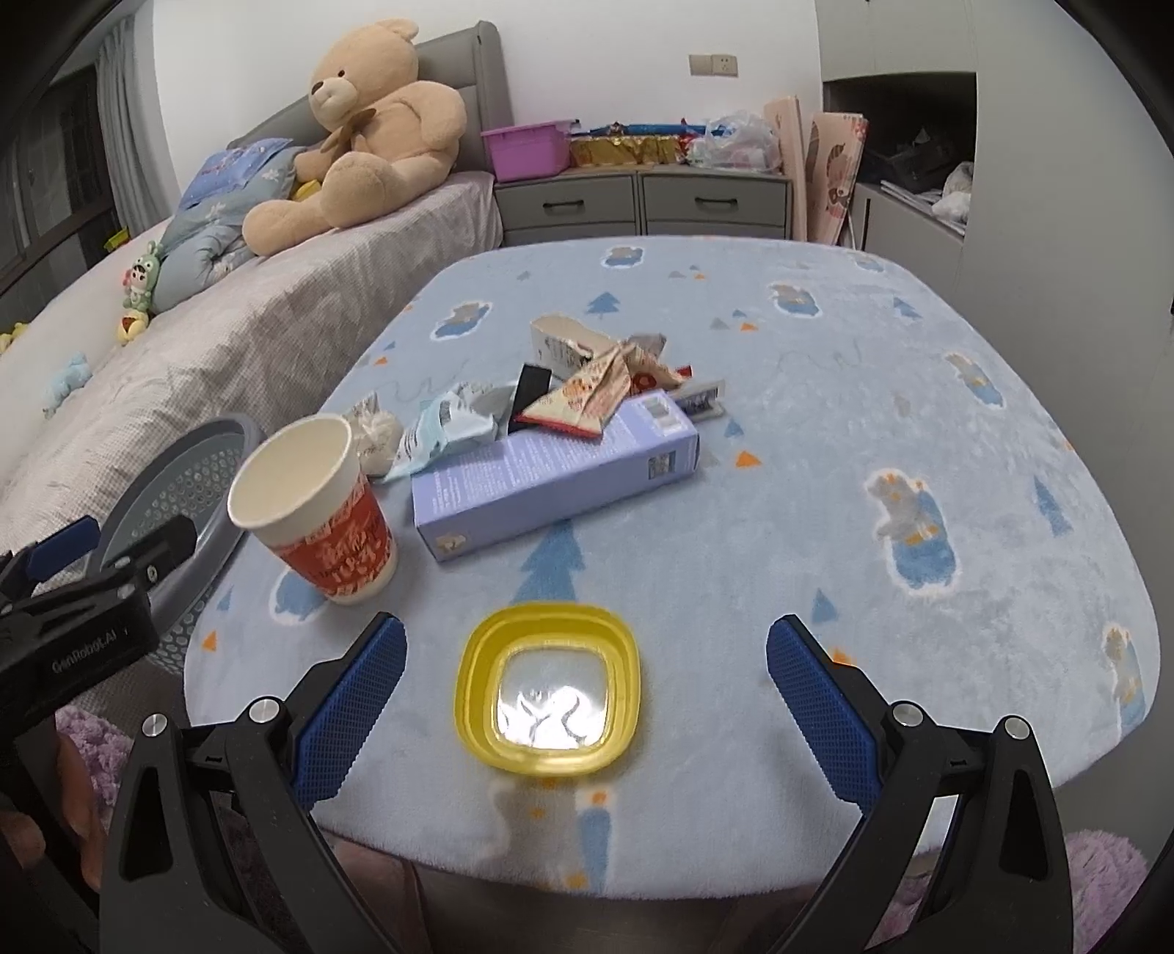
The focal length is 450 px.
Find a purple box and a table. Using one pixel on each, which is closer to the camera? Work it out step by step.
Purple box: at (558, 470), depth ≈ 21.7 cm
Table: at (881, 412), depth ≈ 27.1 cm
Depths: 21.7 < 27.1
Closer to the camera: purple box
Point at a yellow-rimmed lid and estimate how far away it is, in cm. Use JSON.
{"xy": [549, 687], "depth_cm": 17.5}
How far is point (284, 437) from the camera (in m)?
0.192
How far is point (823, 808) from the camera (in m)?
0.123
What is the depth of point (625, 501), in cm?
24.1
